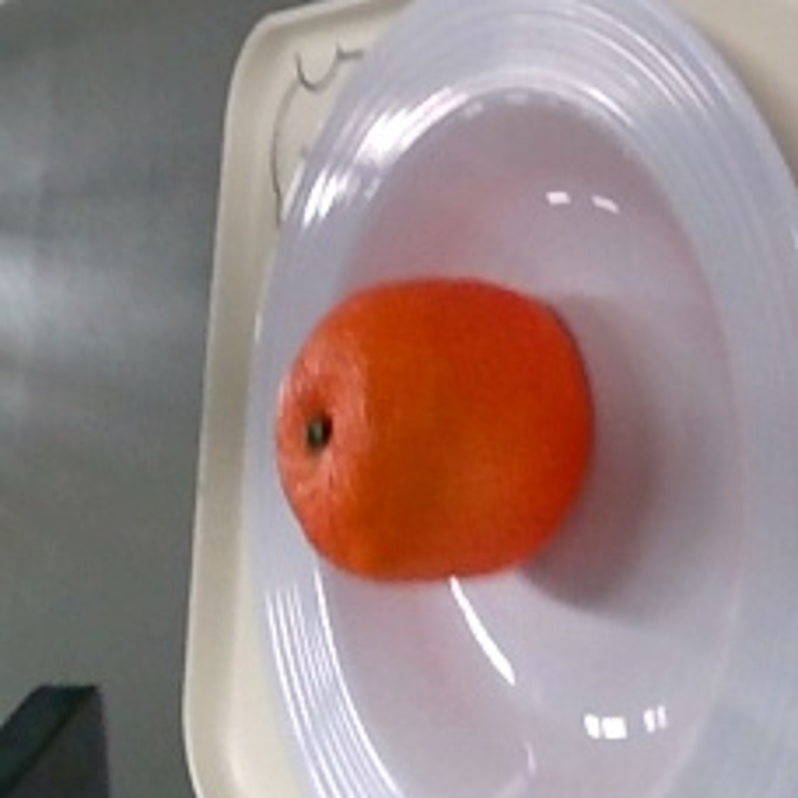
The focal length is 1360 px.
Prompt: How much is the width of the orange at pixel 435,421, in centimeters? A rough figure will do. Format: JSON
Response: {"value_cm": 6}

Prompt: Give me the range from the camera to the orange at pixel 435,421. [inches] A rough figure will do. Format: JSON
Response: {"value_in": 10}

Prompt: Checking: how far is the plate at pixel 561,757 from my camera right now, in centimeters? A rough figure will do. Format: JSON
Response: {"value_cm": 31}

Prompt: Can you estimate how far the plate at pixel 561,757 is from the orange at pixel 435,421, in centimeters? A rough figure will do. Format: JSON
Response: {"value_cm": 10}

